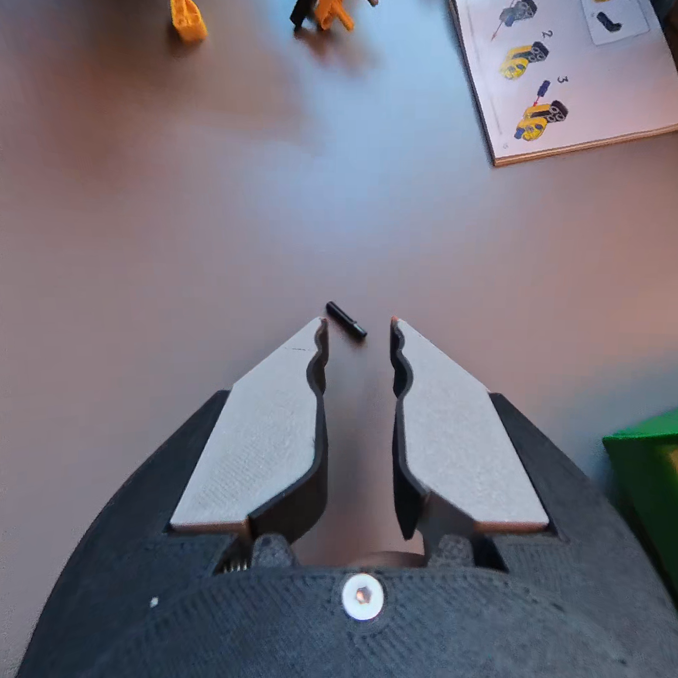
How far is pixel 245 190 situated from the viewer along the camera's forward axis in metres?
0.192

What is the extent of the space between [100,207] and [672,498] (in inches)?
10.79

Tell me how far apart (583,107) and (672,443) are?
0.175m

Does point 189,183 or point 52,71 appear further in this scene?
point 52,71

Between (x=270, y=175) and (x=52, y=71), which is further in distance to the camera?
(x=52, y=71)

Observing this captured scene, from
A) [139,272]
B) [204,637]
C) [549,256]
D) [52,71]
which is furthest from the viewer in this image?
[52,71]

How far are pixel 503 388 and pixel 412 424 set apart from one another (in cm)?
9.3

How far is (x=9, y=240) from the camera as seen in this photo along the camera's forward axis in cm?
19.9

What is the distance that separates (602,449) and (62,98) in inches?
13.17

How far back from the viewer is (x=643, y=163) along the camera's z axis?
17.2 centimetres

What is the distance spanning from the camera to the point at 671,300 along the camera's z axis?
0.511ft

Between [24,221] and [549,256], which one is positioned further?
[24,221]

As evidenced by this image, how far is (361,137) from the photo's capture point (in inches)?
7.55

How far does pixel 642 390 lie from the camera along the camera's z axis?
0.149 m

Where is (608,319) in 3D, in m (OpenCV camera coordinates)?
(0.127, -0.009, 0.157)

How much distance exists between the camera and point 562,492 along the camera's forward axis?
0.065 m

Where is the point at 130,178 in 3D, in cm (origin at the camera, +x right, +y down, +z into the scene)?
(-11.0, -8.5, 20.0)

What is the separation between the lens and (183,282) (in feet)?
0.603

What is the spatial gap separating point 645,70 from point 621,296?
0.124m

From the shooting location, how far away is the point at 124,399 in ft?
0.567

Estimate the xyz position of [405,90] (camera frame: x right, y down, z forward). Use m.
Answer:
(0.037, -0.134, 0.196)

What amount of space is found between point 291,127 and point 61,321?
0.507 feet

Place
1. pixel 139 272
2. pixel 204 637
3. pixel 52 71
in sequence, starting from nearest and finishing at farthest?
pixel 204 637 → pixel 139 272 → pixel 52 71
